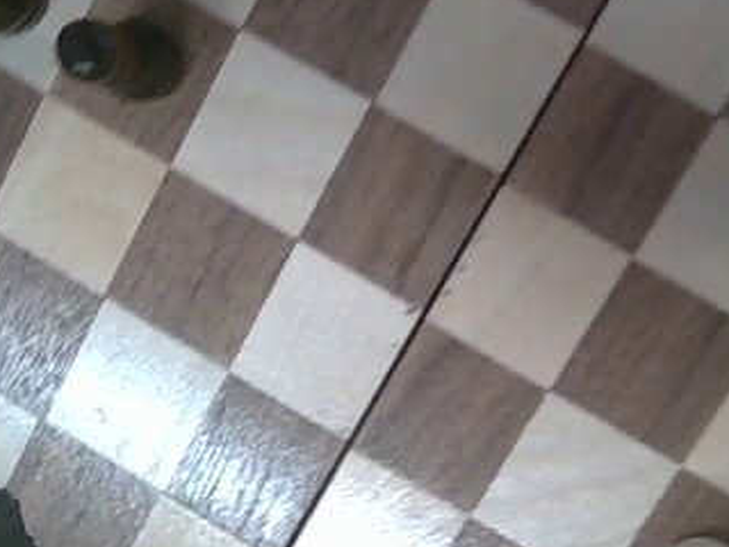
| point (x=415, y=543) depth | 183 mm |
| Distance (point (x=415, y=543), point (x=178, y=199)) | 84 mm |
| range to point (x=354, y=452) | 182 mm |
